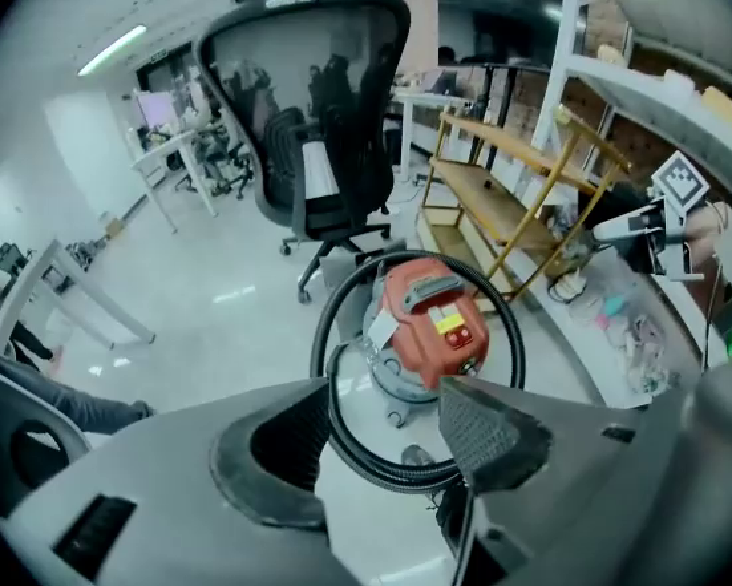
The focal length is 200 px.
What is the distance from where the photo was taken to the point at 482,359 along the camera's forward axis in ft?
1.287

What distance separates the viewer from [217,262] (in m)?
1.208

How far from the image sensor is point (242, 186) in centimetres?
176.1

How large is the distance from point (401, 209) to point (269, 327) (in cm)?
116.7

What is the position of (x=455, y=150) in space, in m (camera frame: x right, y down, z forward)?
(0.890, -1.457, 1.654)

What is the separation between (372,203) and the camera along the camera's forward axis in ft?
2.240

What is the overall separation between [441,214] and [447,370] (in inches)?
40.95

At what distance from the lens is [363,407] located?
26.98 inches

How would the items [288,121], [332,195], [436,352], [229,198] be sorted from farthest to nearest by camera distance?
1. [229,198]
2. [332,195]
3. [288,121]
4. [436,352]

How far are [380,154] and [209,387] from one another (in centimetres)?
116.3

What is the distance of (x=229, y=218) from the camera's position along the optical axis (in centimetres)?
154.1

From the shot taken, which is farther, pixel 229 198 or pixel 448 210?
pixel 229 198

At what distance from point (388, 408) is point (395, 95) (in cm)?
207.2

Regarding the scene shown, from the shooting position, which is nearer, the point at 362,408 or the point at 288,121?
the point at 288,121

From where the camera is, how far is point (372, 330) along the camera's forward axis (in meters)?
0.453

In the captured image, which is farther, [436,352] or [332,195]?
[332,195]

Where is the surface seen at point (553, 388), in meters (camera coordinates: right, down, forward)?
(0.792, 0.430, 0.615)

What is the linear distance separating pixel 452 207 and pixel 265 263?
118.3cm

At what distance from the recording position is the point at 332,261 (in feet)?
1.809

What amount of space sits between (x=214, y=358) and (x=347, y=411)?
26.26 inches

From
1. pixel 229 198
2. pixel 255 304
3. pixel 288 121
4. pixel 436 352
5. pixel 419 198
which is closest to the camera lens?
pixel 436 352

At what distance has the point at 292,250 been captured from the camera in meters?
1.210

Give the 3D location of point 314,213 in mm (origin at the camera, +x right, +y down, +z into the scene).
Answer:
(-175, -263, 634)
